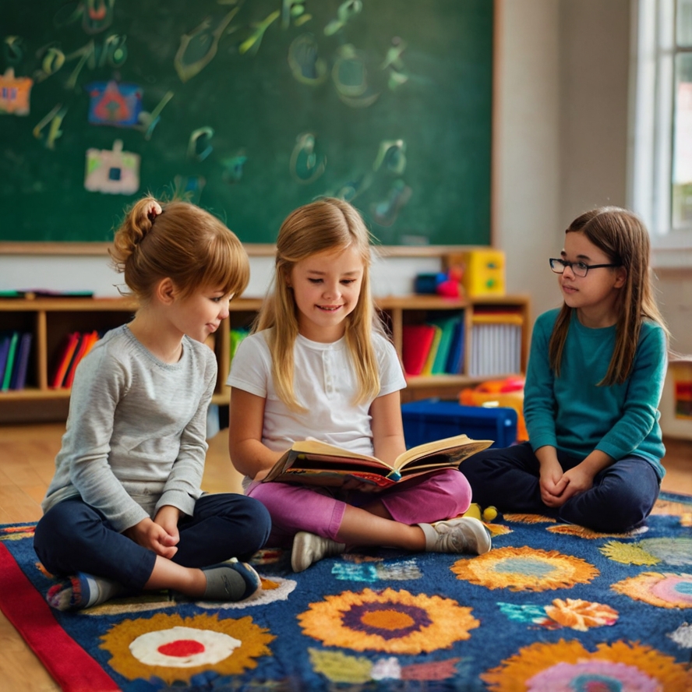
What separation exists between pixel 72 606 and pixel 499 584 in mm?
617

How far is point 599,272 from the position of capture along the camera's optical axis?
1.85 m

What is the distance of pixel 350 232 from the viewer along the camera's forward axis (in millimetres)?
1599

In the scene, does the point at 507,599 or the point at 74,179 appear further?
the point at 74,179

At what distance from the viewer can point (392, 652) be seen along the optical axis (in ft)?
3.56

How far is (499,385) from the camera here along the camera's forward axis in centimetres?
311

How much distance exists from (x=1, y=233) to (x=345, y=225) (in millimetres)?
1855

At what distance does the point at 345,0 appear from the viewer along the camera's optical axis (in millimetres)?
3520

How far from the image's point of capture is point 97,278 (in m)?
3.21

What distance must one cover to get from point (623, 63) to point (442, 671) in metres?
2.98

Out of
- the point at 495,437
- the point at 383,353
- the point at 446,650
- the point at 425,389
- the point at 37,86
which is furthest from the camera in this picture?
the point at 425,389

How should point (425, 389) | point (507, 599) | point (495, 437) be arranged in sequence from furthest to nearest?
point (425, 389)
point (495, 437)
point (507, 599)

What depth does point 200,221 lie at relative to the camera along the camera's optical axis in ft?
4.34

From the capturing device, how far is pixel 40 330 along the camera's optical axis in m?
2.91

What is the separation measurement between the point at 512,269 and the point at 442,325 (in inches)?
19.5

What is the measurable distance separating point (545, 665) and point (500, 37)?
128 inches

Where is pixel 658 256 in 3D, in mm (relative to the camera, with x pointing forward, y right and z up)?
(3168, 1099, 313)

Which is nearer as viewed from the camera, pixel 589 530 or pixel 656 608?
pixel 656 608

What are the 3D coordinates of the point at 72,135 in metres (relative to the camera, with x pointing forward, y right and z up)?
(3.11, -0.94, 0.72)

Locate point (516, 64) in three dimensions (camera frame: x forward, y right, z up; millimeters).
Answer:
(3838, 724, 1199)

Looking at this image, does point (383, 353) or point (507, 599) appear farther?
point (383, 353)

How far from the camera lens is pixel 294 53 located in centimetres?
345

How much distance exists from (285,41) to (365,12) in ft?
1.23
